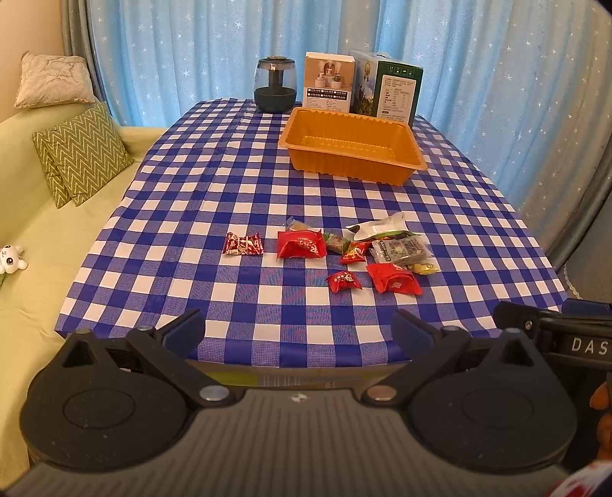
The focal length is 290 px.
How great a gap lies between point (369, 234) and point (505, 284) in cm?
23.7

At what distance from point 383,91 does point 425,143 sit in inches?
7.47

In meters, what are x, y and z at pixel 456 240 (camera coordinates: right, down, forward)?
(0.262, -0.001, 0.420)

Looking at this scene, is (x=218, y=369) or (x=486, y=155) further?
(x=486, y=155)

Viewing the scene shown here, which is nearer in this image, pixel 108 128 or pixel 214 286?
pixel 214 286

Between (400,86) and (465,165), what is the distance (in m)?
0.258

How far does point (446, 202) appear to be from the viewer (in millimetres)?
497

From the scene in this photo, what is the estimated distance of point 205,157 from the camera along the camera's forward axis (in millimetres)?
563

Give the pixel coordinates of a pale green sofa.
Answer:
[34, 244]

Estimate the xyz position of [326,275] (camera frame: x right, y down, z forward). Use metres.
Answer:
(0.036, 0.043, 0.360)

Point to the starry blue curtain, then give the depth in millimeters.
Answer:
(191,50), 926 millimeters

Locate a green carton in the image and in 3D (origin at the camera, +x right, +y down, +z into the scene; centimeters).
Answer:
[396,90], at (24.7, -38.1, 61.4)

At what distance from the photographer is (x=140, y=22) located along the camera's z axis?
2.800 ft

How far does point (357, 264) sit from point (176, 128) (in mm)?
612

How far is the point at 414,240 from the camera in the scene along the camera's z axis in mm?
387

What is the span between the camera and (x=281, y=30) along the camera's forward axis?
81.6 centimetres

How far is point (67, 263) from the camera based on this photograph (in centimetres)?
73.8

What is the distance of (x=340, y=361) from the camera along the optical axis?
267 millimetres

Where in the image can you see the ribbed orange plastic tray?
(352, 146)

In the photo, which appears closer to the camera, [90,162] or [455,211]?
[455,211]

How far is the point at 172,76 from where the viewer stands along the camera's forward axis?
40.95 inches
